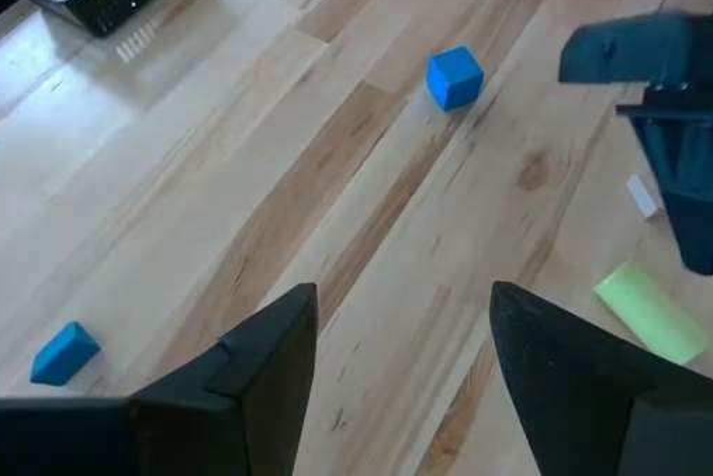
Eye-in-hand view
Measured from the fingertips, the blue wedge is 249 mm away.
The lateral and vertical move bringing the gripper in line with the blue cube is 51 mm to the right and 45 mm up.
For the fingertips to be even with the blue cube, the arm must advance 253 mm.
